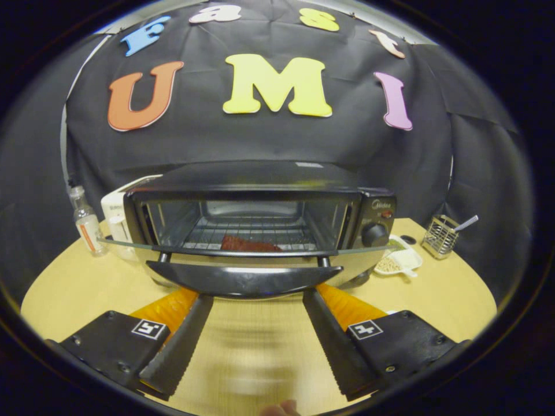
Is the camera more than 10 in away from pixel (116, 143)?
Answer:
yes
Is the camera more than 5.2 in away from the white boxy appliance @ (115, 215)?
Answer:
yes
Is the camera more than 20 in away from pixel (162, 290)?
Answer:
no
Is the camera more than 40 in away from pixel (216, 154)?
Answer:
no
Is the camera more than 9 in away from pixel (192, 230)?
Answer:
yes
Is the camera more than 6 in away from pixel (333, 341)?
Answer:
no
